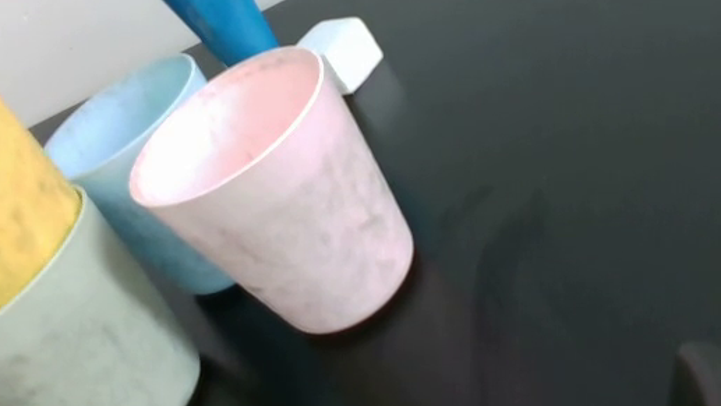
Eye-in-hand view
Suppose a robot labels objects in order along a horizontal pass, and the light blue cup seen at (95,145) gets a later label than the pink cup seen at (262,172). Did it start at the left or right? right
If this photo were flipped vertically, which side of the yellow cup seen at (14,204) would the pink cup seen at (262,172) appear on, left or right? right
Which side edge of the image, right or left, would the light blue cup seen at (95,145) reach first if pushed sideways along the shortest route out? left
